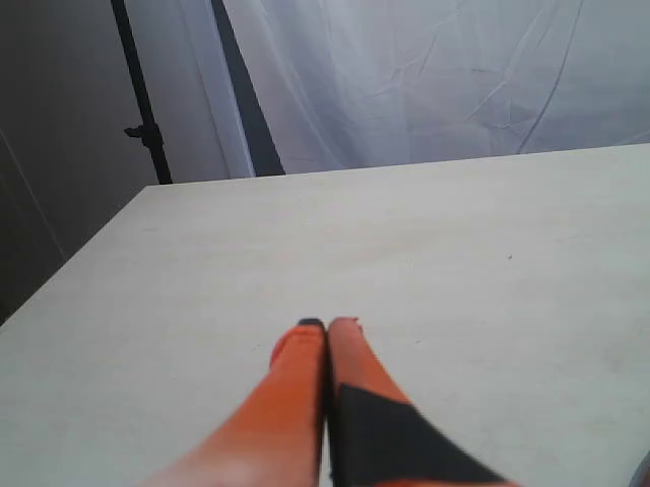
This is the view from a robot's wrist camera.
Q1. What's the additional depth of the dark stand pole at (139, 90) compared with the spot at (544, 199) (cm)? Tell me briefly.
A1. Around 20.2 centimetres deeper.

Q2. Give me the depth of the spot at (462, 319). Answer in cm. Tell me briefly.
A2. Around 40.4 centimetres.

Q3. What is the distance between the spot at (544, 199) and the dark stand pole at (139, 90), measured point to point (cm)? Tell me briefly.
A3. Approximately 58.3 centimetres.

Q4. Need depth of the spot at (428, 167) from the camera. Answer in cm. Tell me briefly.
A4. 67.7 centimetres, roughly.

Q5. Quick one: depth of the spot at (542, 131) (cm)? Tell me briefly.
A5. Roughly 78.7 centimetres.

Q6. Looking at this photo, what's the depth of the spot at (396, 264) (cm)? Tell me briefly.
A6. Roughly 48.6 centimetres from the viewpoint.

Q7. In terms of distance to the camera, which is greater: the spot at (310, 241) or the spot at (562, 301)? Tell me briefly.
A7. My answer is the spot at (310, 241).

Q8. need distance the spot at (310, 241) to the spot at (396, 264)
Answer in cm. Tell me briefly.
A8. It comes to 10.7 centimetres.

